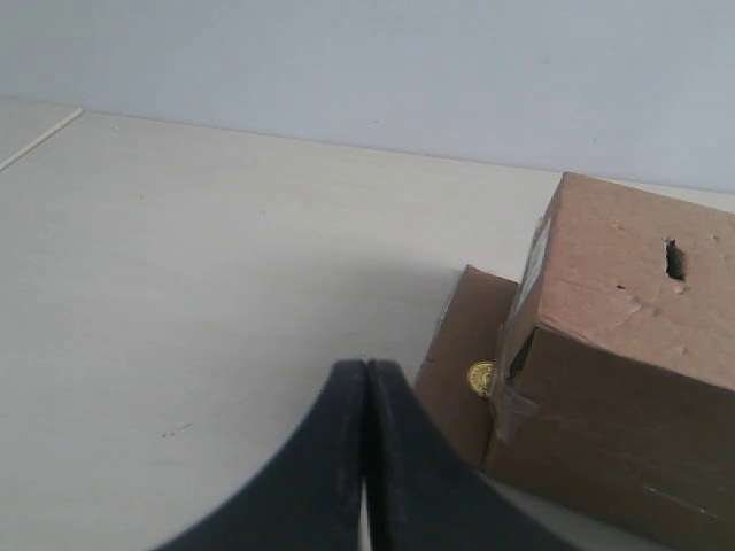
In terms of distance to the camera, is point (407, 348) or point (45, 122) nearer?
point (407, 348)

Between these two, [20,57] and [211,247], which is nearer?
[211,247]

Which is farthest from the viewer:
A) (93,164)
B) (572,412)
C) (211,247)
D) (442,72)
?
(442,72)

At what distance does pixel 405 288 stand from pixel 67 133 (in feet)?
1.431

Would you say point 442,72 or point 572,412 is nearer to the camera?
point 572,412

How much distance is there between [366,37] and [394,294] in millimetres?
312

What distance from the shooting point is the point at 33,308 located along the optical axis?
0.400m

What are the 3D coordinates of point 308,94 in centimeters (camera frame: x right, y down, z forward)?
(-6.6, -18.1, 65.9)

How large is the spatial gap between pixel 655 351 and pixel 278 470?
234 millimetres

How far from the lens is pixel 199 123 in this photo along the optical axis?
693mm

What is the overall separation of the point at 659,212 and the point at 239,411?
299 millimetres

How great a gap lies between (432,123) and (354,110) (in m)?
0.093

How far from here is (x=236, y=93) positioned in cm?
66.6

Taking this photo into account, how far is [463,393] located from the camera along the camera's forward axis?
1.204 feet

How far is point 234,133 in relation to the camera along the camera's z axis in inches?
26.95

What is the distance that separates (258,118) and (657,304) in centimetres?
51.4

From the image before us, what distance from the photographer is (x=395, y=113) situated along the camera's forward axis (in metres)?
0.663

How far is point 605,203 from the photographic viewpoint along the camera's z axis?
38.0 cm

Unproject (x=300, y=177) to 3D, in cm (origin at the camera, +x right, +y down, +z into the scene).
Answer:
(-7.0, -7.8, 60.5)

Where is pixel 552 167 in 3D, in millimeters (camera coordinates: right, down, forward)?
(227, -101, 688)

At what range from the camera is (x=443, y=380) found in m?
0.374

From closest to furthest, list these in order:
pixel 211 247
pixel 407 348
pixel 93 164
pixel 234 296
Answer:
pixel 407 348 < pixel 234 296 < pixel 211 247 < pixel 93 164

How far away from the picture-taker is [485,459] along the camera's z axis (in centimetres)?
32.7
